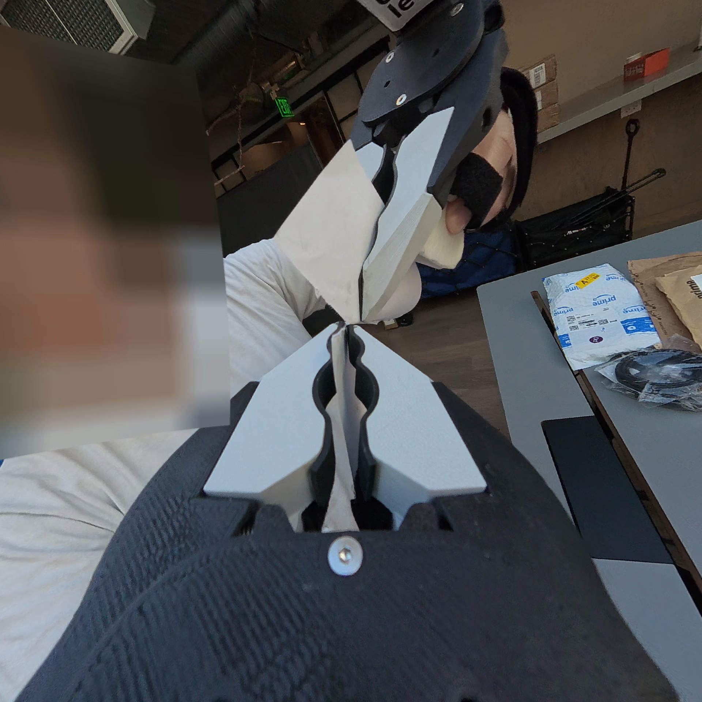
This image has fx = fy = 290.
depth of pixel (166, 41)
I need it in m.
1.884 m
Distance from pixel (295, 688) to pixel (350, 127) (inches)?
211.1 in
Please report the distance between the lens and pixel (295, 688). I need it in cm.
3.8 cm
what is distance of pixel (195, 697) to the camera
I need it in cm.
3.7 cm
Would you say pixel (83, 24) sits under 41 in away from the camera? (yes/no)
no
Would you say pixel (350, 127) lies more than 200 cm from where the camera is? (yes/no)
yes
